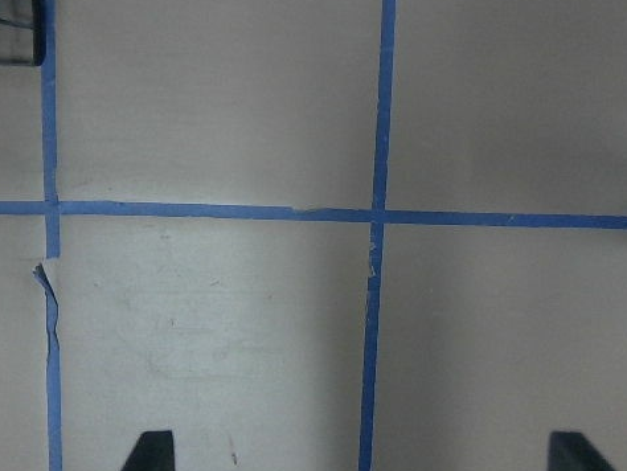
Operator: How far away from the viewer does the surface at <66, 166> sit? In centimeters, please.
Robot: about 44.7 centimeters
Operator: Give me the depth of the surface at <185, 390>. In centimeters, please.
Robot: about 47.5 centimeters
Operator: Kindly provide the distance between the surface at <185, 390> and the surface at <184, 385>. In centimeters, please.
Robot: about 0.4 centimeters
Operator: Find which of the surface at <564, 435> and the surface at <451, 437> lies farther from the camera.
Robot: the surface at <451, 437>
Operator: How far off is the surface at <389, 383> from whoever took this picture? In centimeters, please.
Robot: about 48.1 centimeters
Operator: How far back from the lens is the surface at <184, 385>? In centimeters, please.
Robot: about 47.4 centimeters
